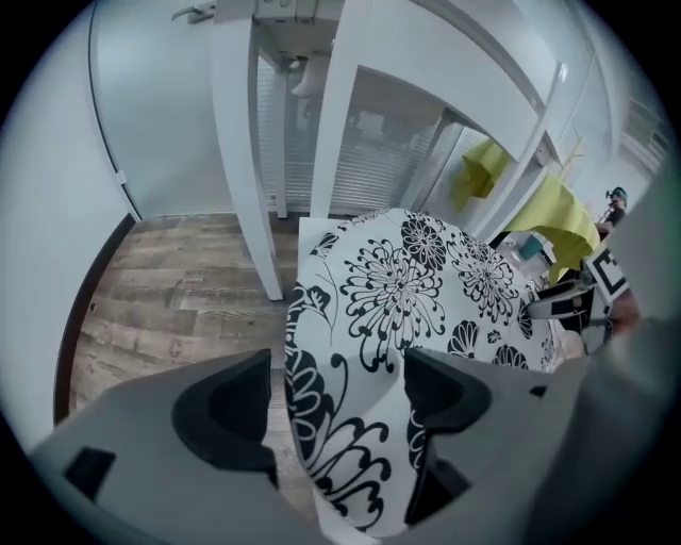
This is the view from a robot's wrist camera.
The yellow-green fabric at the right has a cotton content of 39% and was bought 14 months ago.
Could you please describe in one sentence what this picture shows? A wide-angle view past two dark gripper fingers shows a white surface with a black floral pattern beside a white frame, in a room with a wood-look floor.
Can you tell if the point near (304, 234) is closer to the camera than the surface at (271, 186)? yep
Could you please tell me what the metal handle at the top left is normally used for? Opening a door
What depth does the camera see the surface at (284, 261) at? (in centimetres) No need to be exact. Close to 71 centimeters.
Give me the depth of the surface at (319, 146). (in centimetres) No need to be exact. It's 15 centimeters away.
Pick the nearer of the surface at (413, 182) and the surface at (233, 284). The surface at (233, 284), by the look of it.
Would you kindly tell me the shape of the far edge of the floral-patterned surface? Its far edge is rounded.
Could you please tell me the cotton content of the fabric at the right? The fabric's cotton content is 39%.
